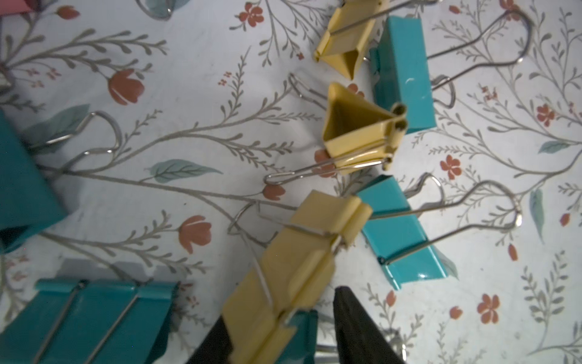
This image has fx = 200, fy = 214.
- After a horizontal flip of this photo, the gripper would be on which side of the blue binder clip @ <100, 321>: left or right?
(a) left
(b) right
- a
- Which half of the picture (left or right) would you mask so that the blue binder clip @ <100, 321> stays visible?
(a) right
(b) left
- a
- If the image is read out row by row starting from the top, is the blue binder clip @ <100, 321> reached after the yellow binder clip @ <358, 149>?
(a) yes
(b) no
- a
